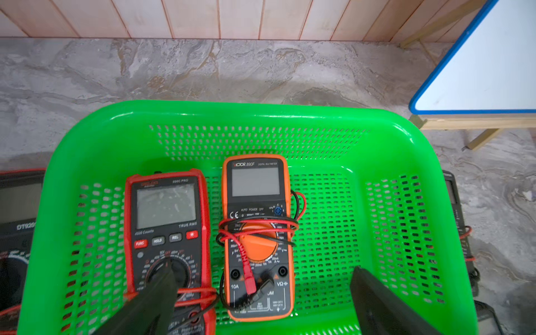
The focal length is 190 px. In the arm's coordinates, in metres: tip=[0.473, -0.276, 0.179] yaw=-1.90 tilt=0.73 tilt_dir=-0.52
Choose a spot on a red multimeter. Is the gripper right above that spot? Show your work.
Red multimeter: pixel (167, 220)
Spot straight below the gripper: (246, 249)
Gap right in the image ≈ -0.079 m
Gap up in the image ≈ 0.027 m
Image right, in the arm's axes = (cos(yaw), sin(yaw)) = (cos(-1.90), sin(-1.90)) = (-0.323, -0.946)
Image up, in the arm's axes = (-sin(yaw), cos(yaw)) = (0.946, -0.323)
Move = gap right * image right + gap up * image up = -0.079 * (-0.323, -0.946) + 0.027 * (0.946, -0.323) = (0.051, 0.066) m
New position = tip + move = (0.473, -0.276) + (0.051, 0.066) = (0.524, -0.210) m
Distance to move = sqrt(0.051^2 + 0.066^2) = 0.083 m
Lined up (within 0.02 m)? 0.083 >= 0.02, so no
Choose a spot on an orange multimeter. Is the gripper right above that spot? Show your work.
Orange multimeter: pixel (257, 232)
Spot straight below the gripper: (246, 249)
Gap right in the image ≈ 0.010 m
Gap up in the image ≈ 0.016 m
Image right, in the arm's axes = (cos(yaw), sin(yaw)) = (cos(-1.90), sin(-1.90)) = (-0.323, -0.946)
Image up, in the arm's axes = (-sin(yaw), cos(yaw)) = (0.946, -0.323)
Move = gap right * image right + gap up * image up = 0.010 * (-0.323, -0.946) + 0.016 * (0.946, -0.323) = (0.012, -0.015) m
New position = tip + move = (0.473, -0.276) + (0.012, -0.015) = (0.485, -0.291) m
Distance to move = sqrt(0.012^2 + (-0.015)^2) = 0.019 m
Lined up (within 0.02 m)? 0.019 < 0.02, so yes
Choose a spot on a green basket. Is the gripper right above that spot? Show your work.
Green basket: pixel (391, 179)
Spot straight below the gripper: (246, 249)
Gap right in the image ≈ 0.185 m
Gap up in the image ≈ 0.075 m
Image right, in the arm's axes = (cos(yaw), sin(yaw)) = (cos(-1.90), sin(-1.90)) = (-0.323, -0.946)
Image up, in the arm's axes = (-sin(yaw), cos(yaw)) = (0.946, -0.323)
Move = gap right * image right + gap up * image up = 0.185 * (-0.323, -0.946) + 0.075 * (0.946, -0.323) = (0.011, -0.199) m
New position = tip + move = (0.473, -0.276) + (0.011, -0.199) = (0.484, -0.475) m
Distance to move = sqrt(0.011^2 + (-0.199)^2) = 0.199 m
Lined up (within 0.02 m)? 0.199 >= 0.02, so no
